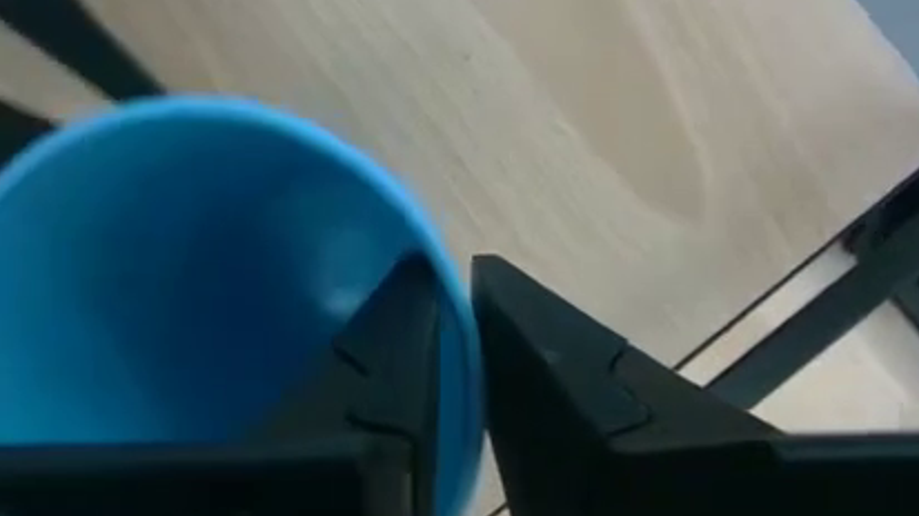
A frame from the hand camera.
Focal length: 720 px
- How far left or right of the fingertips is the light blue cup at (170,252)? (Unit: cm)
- Estimate: 5.3 cm to the left.
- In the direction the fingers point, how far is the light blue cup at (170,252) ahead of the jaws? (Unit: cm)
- Approx. 2.1 cm.
